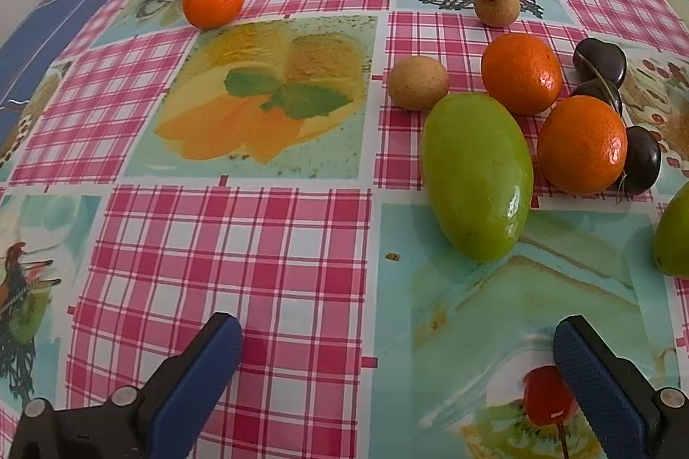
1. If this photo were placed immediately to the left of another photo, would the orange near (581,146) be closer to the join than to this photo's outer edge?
yes
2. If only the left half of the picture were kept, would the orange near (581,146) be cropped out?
yes
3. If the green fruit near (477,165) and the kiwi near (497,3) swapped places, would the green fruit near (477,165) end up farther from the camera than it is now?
yes
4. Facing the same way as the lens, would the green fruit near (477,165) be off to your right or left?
right
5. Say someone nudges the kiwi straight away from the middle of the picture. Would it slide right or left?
right
